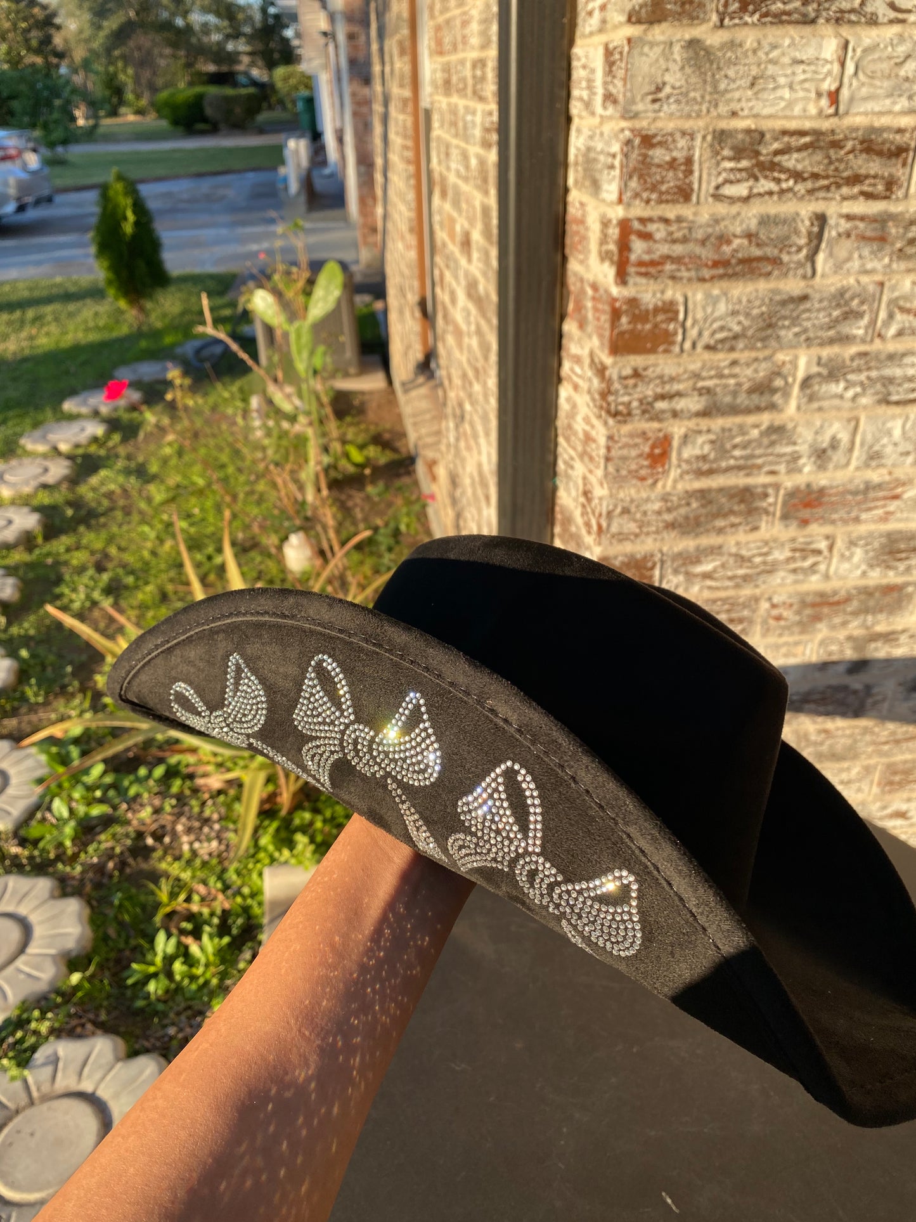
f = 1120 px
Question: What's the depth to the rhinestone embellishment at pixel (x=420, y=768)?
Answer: roughly 41.7 centimetres

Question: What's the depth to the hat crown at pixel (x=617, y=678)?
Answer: roughly 45.5 centimetres

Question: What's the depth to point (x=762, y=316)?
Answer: roughly 62.4 centimetres

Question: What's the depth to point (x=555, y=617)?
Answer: roughly 47.0 centimetres

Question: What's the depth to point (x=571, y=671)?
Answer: roughly 45.8 centimetres

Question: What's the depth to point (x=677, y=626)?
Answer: roughly 46.5 centimetres

